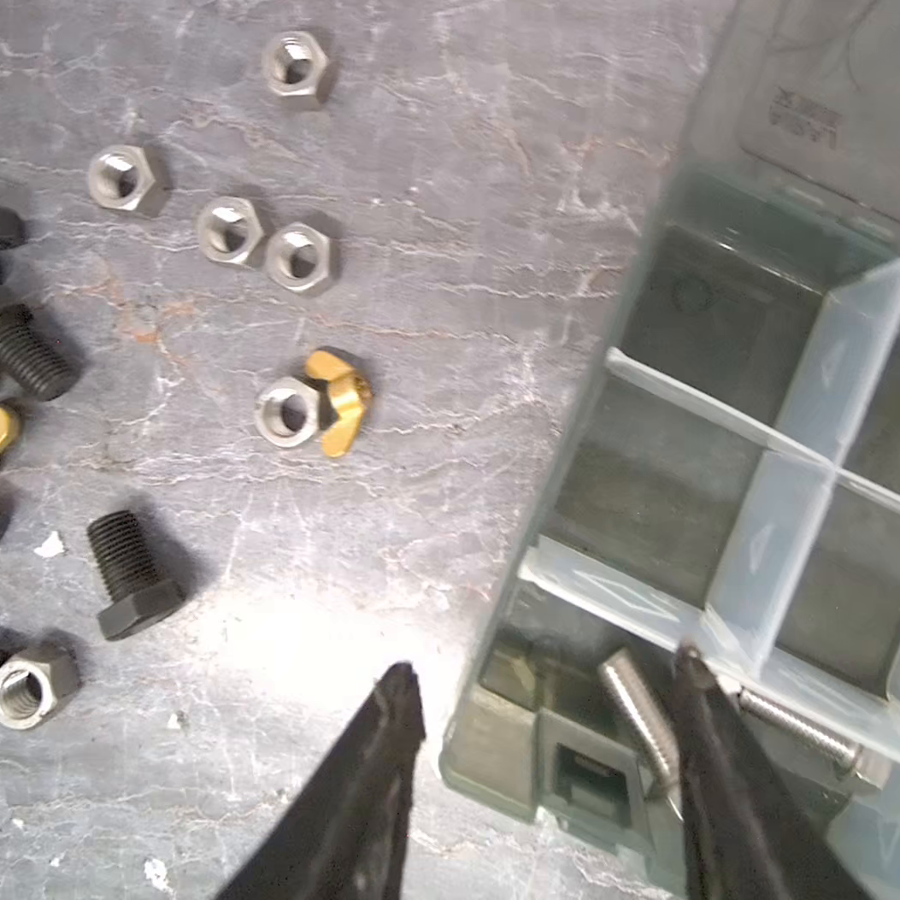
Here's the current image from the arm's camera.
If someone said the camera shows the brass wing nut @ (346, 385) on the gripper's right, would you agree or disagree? disagree
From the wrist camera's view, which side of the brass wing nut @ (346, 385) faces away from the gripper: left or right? left
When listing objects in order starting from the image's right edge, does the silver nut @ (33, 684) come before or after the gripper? after
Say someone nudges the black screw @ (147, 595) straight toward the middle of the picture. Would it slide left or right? right
